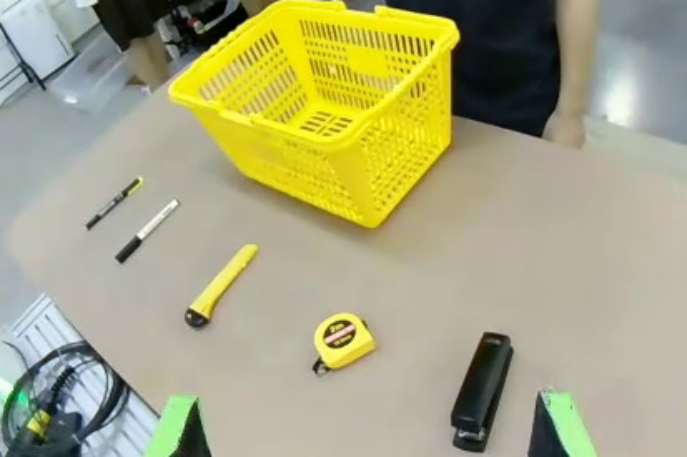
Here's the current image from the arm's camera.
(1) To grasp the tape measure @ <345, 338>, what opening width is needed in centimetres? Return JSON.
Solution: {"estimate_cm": 6.1}
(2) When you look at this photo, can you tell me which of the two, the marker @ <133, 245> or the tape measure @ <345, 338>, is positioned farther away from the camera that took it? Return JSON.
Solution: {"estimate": "marker"}
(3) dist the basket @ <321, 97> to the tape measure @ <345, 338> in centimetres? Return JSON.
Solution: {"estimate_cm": 47.1}
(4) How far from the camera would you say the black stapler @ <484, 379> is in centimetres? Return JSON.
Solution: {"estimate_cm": 56.4}
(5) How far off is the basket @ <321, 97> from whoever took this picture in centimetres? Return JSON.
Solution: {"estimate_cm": 99.3}
